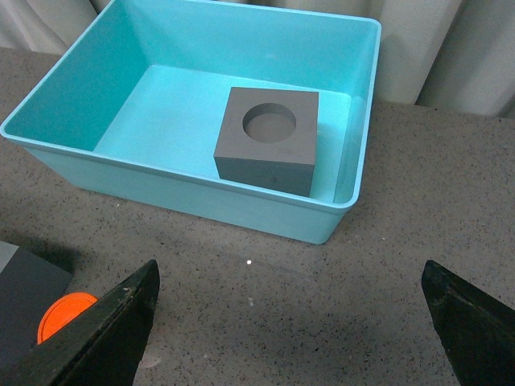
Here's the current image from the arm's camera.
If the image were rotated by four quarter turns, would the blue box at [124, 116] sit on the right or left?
left
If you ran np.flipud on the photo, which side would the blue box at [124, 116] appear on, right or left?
left
